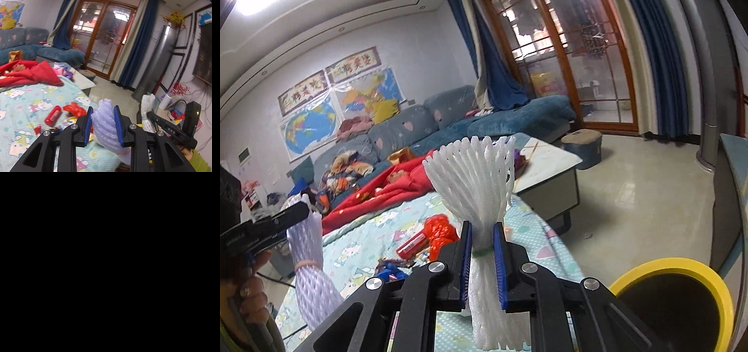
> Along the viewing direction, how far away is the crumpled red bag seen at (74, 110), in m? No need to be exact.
About 0.3 m.
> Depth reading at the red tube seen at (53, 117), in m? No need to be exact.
About 0.3 m.
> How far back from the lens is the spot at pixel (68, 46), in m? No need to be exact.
About 2.1 m.
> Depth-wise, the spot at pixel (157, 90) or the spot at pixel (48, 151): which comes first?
The spot at pixel (48, 151).
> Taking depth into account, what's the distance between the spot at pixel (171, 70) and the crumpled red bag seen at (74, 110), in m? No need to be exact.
About 1.9 m.
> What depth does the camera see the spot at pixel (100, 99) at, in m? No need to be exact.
About 1.5 m.
